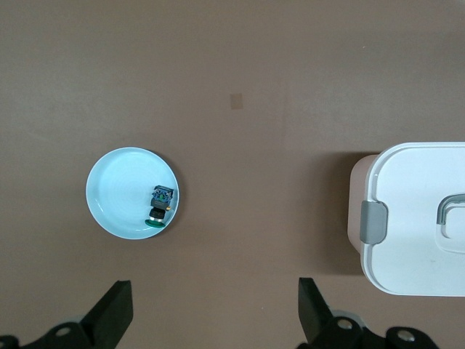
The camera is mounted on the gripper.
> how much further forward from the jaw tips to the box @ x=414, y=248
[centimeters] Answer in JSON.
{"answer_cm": 25.5}
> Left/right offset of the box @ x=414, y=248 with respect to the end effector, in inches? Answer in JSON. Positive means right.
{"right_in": 11.1}
